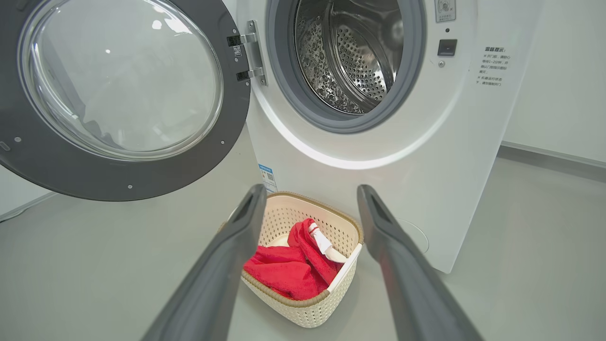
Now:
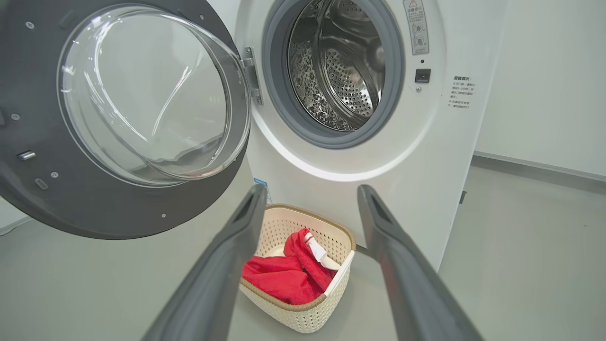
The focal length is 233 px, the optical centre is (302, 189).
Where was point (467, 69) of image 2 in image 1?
[500, 37]
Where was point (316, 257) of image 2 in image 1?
[321, 249]
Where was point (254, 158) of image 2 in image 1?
[259, 143]
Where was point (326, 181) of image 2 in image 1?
[334, 169]
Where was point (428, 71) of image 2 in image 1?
[453, 42]
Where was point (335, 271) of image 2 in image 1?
[341, 264]
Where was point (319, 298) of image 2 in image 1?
[322, 294]
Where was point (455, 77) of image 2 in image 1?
[487, 49]
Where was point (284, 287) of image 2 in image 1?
[287, 280]
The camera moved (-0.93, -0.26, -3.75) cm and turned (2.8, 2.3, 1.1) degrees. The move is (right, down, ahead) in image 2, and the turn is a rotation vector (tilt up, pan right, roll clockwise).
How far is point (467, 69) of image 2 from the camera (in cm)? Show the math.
Match in image 1: (500, 37)
Lens distortion: too large to triangulate
Estimated depth: about 33.2 cm
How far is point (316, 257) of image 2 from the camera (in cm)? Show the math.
Match in image 1: (321, 249)
Lens distortion: small
Without the rotation = (321, 249) rotated by (-2.8, -2.3, -1.1) degrees = (313, 261)
Parallax in y = 261 - 257 = 4 px, too small to triangulate
Estimated depth: about 52.5 cm
